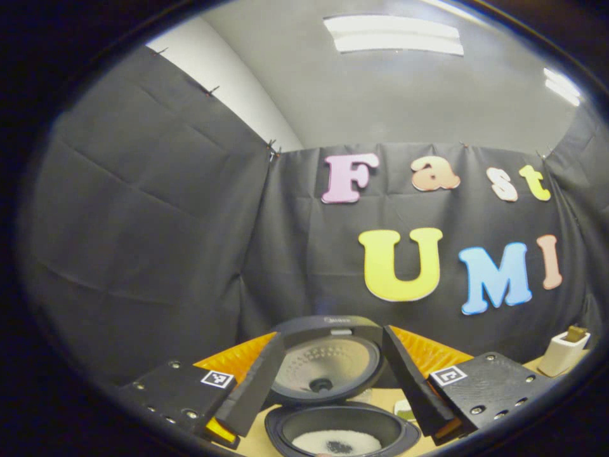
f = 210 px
Which is at less depth: the surface at (188, 226) or the surface at (268, 268)?
Answer:
surface at (188, 226)
need distance the surface at (468, 131) to the surface at (363, 215)
Give it in inches. Just the number.
Answer:
94.8
What's the camera depth reading for the surface at (468, 131), in inches? Just the number.
Answer:
66.7
depth of the surface at (363, 215)
Give it in inches. Just the number.
Answer:
36.6
What distance separates the surface at (376, 167) from the surface at (268, 268), in inches? Just the number.
Answer:
33.2
